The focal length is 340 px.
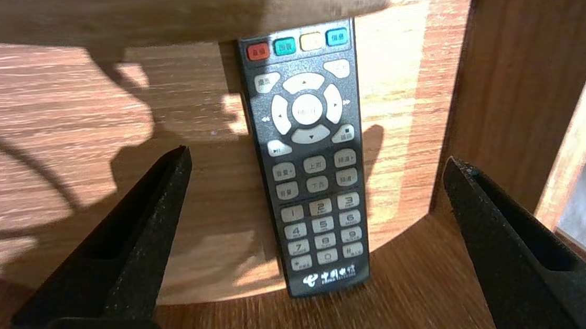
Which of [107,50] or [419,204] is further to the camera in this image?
[419,204]

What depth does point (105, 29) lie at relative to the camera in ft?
0.454

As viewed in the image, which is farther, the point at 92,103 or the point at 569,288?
the point at 92,103

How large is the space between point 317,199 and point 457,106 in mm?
90

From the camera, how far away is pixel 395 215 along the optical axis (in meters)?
0.210

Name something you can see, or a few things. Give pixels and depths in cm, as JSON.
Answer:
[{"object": "black remote", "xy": [307, 159], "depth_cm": 15.8}]

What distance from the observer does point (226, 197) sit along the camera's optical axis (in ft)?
0.593

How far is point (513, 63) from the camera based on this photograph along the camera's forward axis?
0.142 meters

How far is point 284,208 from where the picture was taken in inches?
6.57

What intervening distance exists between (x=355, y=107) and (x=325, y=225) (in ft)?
0.201

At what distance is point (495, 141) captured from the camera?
0.157m

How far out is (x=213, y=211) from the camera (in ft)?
0.598

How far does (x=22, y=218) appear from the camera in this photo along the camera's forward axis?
0.542 feet

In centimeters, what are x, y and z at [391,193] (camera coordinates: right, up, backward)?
(5.8, -1.7, -20.2)

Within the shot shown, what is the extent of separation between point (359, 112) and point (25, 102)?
14.2 centimetres

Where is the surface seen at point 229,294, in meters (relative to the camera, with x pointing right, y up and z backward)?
(-0.039, -0.080, -0.208)

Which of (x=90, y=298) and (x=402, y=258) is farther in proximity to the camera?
(x=402, y=258)

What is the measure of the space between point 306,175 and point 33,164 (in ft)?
0.408
